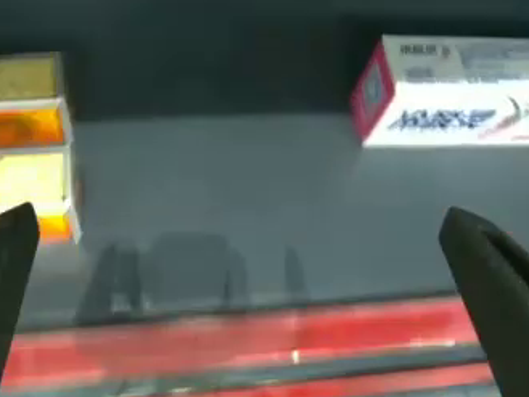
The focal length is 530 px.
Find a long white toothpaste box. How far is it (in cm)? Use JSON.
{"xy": [452, 90], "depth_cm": 30.6}
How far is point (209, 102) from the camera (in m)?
0.356
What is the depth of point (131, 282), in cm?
29.6
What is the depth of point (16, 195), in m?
0.265
